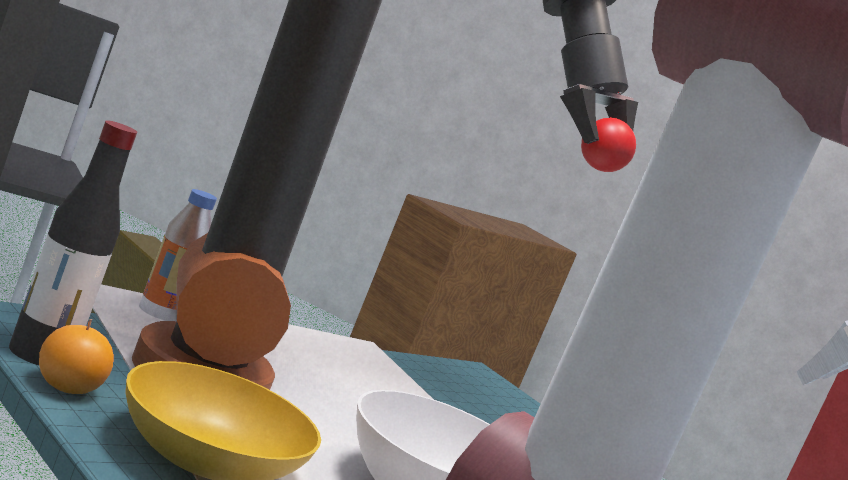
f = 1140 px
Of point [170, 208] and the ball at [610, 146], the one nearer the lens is the ball at [610, 146].
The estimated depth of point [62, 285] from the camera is 1.04 m.
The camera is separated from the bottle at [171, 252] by 1.29 m.
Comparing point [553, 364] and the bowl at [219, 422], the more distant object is point [553, 364].
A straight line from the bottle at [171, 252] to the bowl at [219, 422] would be 0.30 m long.
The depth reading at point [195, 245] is 1.17 m.
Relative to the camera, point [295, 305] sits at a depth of 4.36 m.
